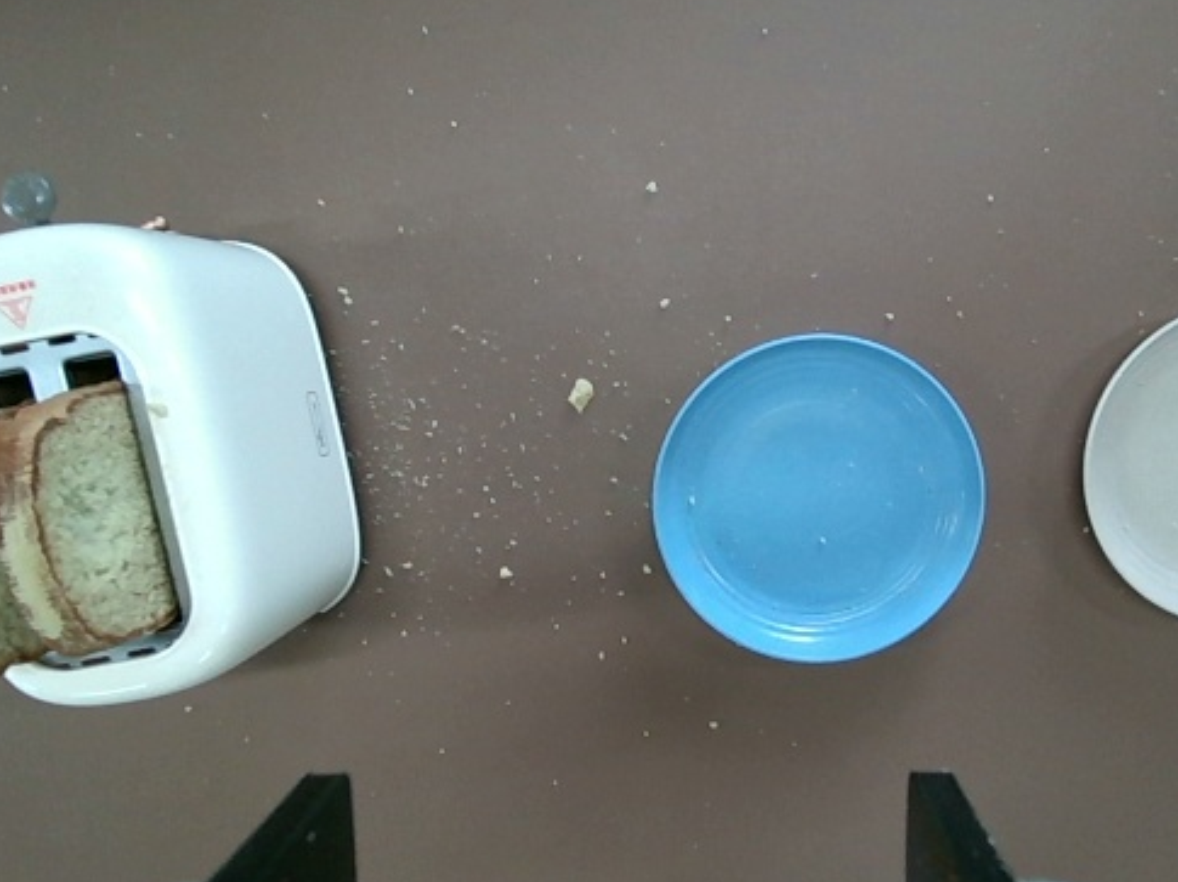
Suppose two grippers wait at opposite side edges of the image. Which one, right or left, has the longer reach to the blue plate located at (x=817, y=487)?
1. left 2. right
1.
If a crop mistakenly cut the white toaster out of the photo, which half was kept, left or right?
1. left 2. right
2.
